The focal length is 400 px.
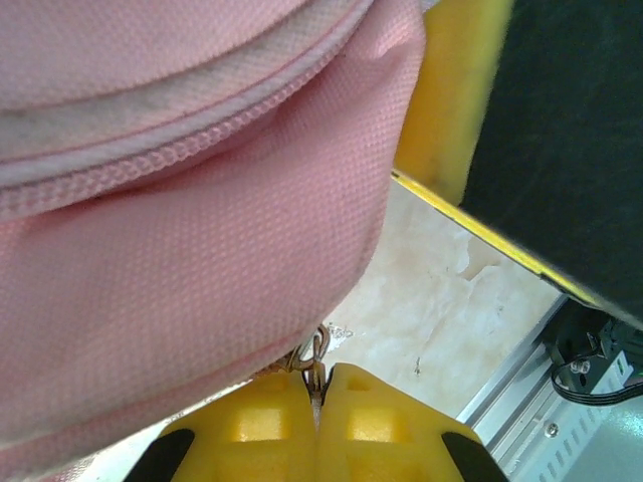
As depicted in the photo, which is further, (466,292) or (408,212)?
(466,292)

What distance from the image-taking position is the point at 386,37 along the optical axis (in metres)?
0.061

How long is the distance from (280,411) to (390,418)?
0.064 feet

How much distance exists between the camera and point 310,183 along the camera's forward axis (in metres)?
0.058

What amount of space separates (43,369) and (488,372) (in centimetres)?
25.4

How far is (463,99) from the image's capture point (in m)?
0.055

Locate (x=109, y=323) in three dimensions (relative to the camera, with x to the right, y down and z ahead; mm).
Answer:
(-28, 11, 54)

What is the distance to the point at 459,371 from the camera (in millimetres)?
238

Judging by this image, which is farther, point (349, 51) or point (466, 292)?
point (466, 292)

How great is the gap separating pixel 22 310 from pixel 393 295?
176mm

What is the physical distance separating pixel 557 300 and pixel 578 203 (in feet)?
0.879

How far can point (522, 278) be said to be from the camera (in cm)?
25.6

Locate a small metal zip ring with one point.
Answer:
(312, 353)

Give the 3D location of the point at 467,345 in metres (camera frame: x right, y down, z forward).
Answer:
(0.093, 0.062, 0.239)

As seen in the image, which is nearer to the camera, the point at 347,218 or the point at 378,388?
the point at 347,218

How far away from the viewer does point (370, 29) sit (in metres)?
0.062

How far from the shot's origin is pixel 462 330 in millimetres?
236

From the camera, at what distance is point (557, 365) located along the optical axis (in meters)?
0.280
